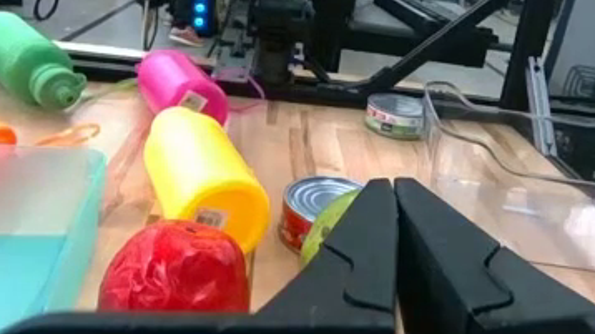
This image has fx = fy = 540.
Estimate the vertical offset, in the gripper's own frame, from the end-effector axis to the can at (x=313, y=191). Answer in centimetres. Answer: 16.5 centimetres down.
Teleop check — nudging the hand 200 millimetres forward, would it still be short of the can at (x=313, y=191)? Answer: Yes.
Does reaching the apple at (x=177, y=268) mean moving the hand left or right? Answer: Left.
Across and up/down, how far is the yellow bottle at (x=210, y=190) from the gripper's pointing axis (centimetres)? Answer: 10.1 centimetres left and 12.0 centimetres down.
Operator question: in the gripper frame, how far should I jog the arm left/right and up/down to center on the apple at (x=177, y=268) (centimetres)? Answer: 9.7 centimetres left and 11.8 centimetres down.
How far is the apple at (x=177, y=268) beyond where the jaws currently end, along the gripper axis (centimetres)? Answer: 13.5 centimetres.
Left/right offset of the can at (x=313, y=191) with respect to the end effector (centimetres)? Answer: 3.8 centimetres left.
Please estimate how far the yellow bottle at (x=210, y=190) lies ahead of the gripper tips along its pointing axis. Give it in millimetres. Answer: 221 millimetres.
